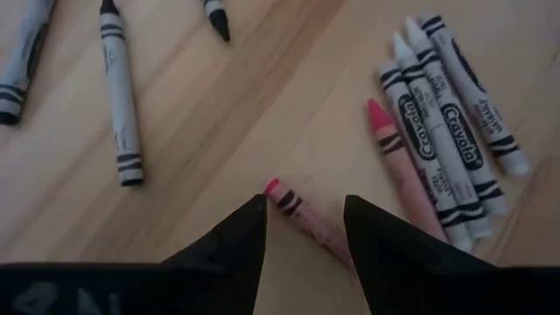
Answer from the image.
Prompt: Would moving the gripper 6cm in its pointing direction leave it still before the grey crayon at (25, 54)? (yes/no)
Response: no

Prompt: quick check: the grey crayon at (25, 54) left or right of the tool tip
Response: left

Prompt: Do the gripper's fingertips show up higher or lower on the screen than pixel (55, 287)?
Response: higher

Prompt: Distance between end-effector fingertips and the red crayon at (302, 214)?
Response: roughly 0.3cm

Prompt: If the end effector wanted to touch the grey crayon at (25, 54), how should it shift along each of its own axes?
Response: 12.0cm to the left, 5.7cm up, 3.2cm forward

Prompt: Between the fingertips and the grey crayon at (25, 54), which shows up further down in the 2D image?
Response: the fingertips

